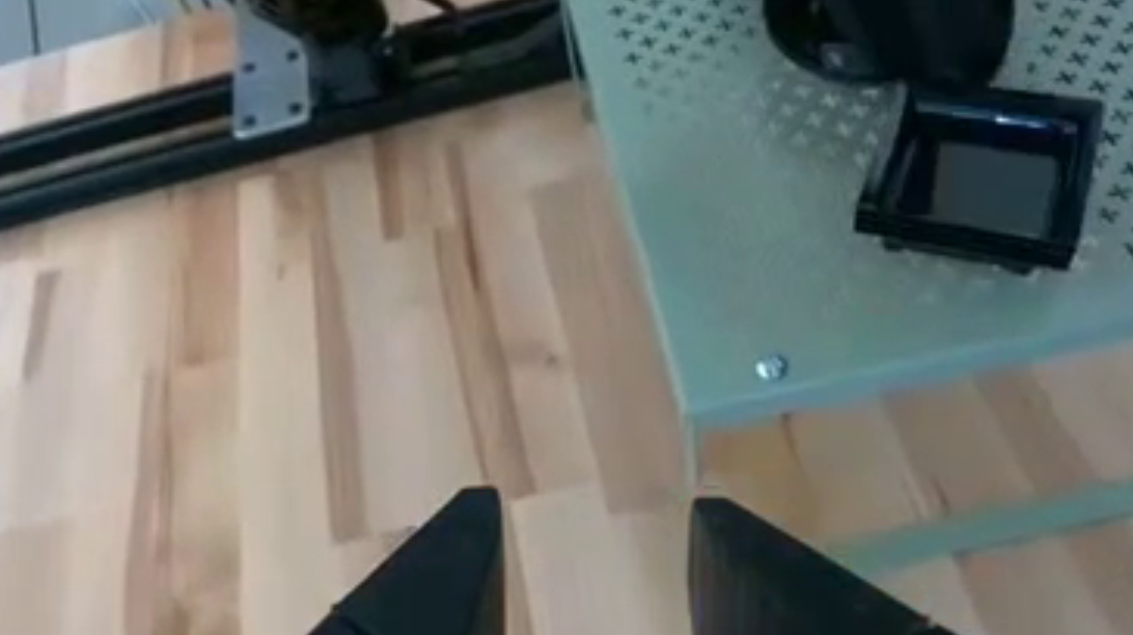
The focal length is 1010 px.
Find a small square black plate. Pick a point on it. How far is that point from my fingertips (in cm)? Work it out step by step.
Where the fingertips would meet: at (606, 537), depth ≈ 11.0 cm
Small square black plate: at (978, 185), depth ≈ 31.9 cm
Ahead = object depth - fingertip depth = 31.9 - 11.0 = 20.9 cm
Right of the fingertips ≈ 13.8 cm
Down from the fingertips ≈ -7.5 cm
Distance = √(ahead² + right² + down²) = √(20.9² + 13.8² + (-7.5)²) = 26.1 cm
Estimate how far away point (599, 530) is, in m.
0.456
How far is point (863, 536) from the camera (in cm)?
42.9
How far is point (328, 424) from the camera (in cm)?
51.7
